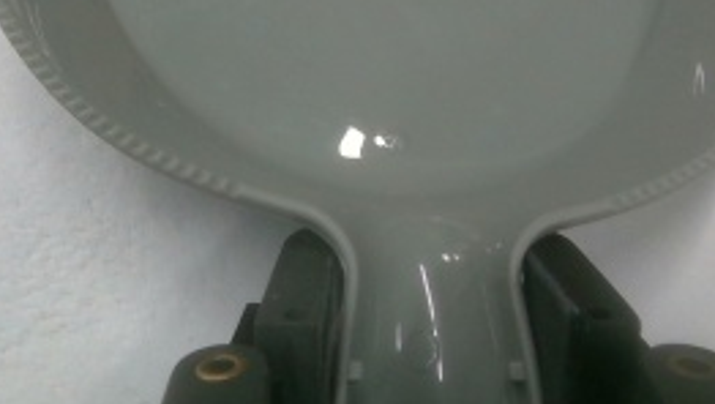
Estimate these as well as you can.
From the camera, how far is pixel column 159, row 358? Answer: approx. 0.110 meters
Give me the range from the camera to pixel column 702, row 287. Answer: approx. 0.127 meters
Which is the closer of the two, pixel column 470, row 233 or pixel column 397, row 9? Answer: pixel column 470, row 233
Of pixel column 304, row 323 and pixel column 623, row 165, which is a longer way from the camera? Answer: pixel column 623, row 165
